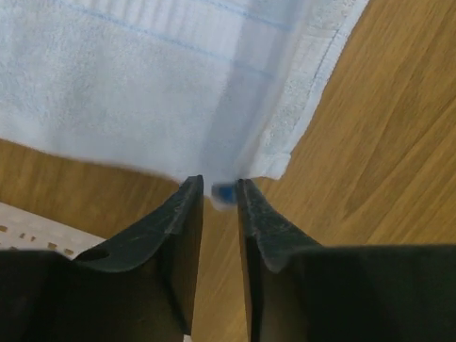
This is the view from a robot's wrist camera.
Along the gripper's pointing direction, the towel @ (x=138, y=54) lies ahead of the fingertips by 6 centimeters.
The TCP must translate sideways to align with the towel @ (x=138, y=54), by 4 centimeters left.
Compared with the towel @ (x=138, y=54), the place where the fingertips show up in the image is lower.
